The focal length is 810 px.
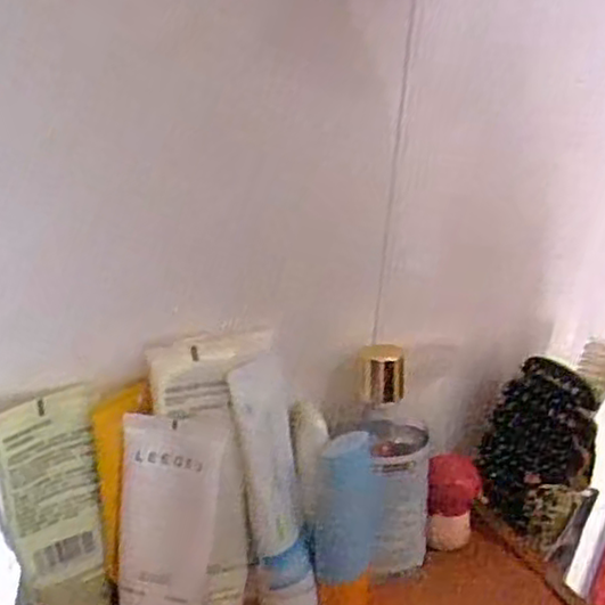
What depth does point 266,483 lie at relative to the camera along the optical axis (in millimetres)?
414

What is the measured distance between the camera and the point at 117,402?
0.398 m

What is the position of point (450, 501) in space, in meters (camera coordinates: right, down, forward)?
(0.093, 0.125, 0.500)

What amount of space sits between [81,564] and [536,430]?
0.288 m

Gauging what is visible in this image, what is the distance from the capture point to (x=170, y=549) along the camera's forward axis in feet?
1.282

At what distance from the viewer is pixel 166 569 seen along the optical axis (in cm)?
39.0

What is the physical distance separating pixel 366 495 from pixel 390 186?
25.2 centimetres

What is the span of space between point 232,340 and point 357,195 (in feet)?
0.736

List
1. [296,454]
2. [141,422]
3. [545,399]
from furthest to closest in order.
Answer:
[545,399] → [296,454] → [141,422]

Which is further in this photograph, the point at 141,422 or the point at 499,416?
the point at 499,416

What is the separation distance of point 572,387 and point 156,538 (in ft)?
0.876

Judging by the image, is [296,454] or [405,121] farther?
[405,121]

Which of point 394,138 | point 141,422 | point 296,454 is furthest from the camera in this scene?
point 394,138

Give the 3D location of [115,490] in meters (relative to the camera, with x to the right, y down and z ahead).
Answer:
(-0.095, 0.095, 0.400)

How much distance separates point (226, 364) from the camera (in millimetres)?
413

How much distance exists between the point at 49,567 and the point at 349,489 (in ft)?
0.547

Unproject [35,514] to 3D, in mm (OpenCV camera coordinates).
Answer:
(-132, 105, 387)

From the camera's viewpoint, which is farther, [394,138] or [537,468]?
[394,138]

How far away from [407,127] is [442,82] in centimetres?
4.8

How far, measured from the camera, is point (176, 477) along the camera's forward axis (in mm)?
393

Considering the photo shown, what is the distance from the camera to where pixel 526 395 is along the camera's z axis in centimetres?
50.2

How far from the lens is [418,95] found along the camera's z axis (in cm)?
52.2

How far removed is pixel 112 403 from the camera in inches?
15.64
